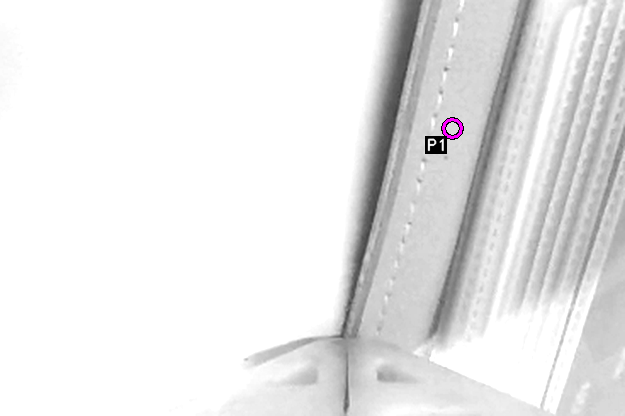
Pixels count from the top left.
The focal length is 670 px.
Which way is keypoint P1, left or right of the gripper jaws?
right
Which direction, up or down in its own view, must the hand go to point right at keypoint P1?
up
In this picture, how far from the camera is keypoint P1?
80 mm
